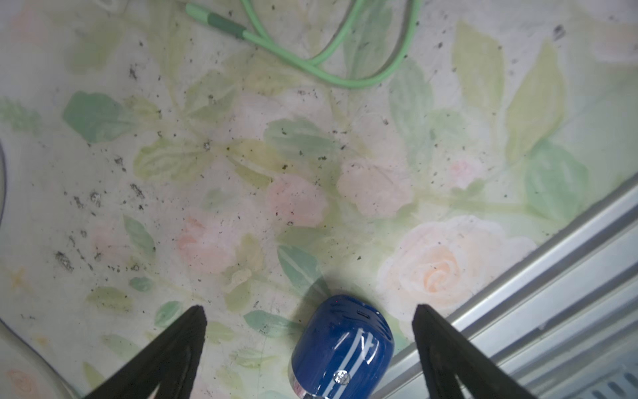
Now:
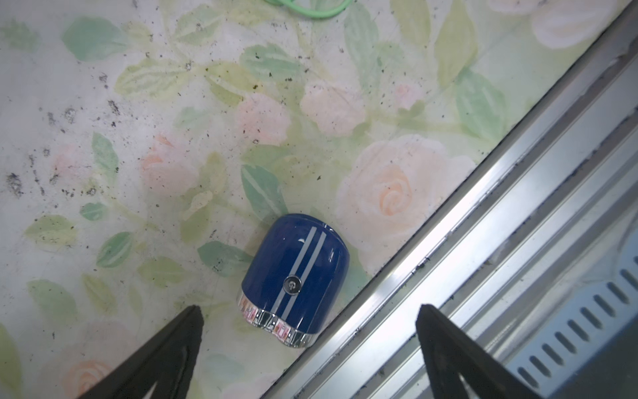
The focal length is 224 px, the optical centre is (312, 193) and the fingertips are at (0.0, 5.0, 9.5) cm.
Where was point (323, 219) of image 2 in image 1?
[363, 295]
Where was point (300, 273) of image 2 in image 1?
[349, 368]
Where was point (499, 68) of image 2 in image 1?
[588, 138]
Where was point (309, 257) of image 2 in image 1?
[357, 357]
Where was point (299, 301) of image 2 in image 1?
[348, 389]
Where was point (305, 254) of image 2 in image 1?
[353, 355]
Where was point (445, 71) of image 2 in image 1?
[515, 143]
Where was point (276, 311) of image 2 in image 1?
[328, 395]
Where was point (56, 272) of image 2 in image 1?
[122, 329]
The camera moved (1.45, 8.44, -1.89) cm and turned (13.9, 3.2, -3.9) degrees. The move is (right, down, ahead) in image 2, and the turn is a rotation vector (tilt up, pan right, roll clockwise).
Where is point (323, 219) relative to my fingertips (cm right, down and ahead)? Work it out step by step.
In image 1: (363, 295)
Lens distortion: small
Without the rotation = (363, 295) rotated by (-13.9, -3.2, 3.9) degrees = (347, 372)
Disparity in y = 372 − 219 = 153 px
Pixels from centre = 372 − 193 = 179 px
Depth = (focal length × move down − pixels from centre × move ahead) / disparity = (224 × 8.44 − 179 × (-1.89)) / 153 = (1890.56 − (-338.31)) / 153 = 2228.87 / 153 = 14.6 cm
Right of the camera = (x − centre x) × depth / focal length = (323 − 312) × 14.6 / 224 = 0.7 cm
Down from the camera = (y − centre y) × depth / focal length = (219 − 193) × 14.6 / 224 = 1.7 cm
Offset = (right, down, depth) − fingertips = (0.7, 1.7, 14.6) − (0.0, 5.0, 9.5) = (0.7, -3.3, 5.1) cm
Would the fingertips close on that exact spot? no
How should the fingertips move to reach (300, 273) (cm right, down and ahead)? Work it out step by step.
In image 1: (349, 368)
Lens distortion: small
Without the rotation = (349, 368) rotated by (-13.9, -3.2, 3.9) degrees = (327, 479)
Disparity in y = 479 − 273 = 206 px
Pixels from centre = 479 − 193 = 286 px
Depth = (focal length × move down − pixels from centre × move ahead) / disparity = (224 × 8.44 − 286 × (-1.89)) / 206 = (1890.56 − (-540.54)) / 206 = 2431.1 / 206 = 11.8 cm
Right of the camera ≈ -0.6 cm
Down from the camera ≈ 3.9 cm
Offset = (right, down, depth) − fingertips = (-0.6, 3.9, 11.8) − (0.0, 5.0, 9.5) = (-0.6, -1.1, 2.3) cm
Would the fingertips close on that exact spot? no
